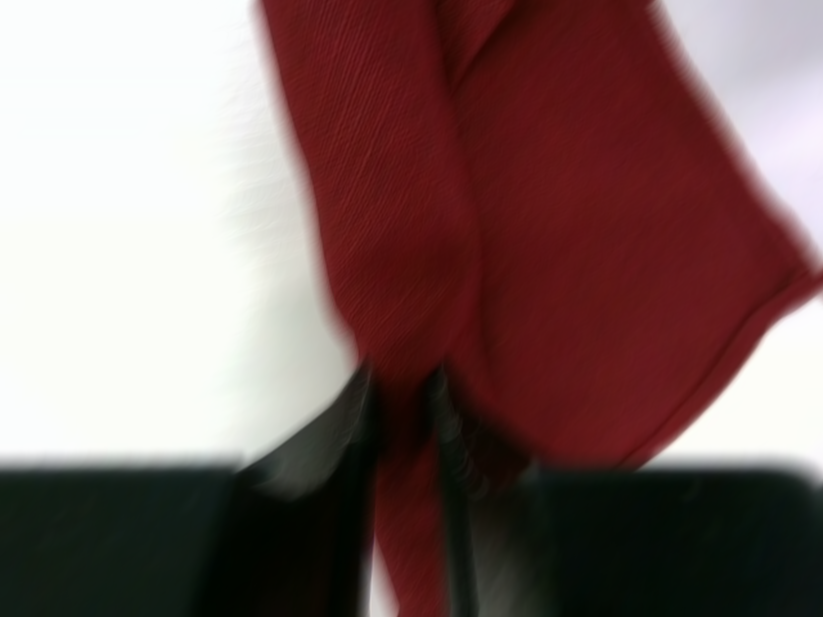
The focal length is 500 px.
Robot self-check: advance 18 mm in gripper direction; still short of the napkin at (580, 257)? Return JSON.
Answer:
{"result": true}
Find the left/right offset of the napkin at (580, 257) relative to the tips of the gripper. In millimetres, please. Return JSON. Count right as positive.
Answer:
{"right_mm": 60}
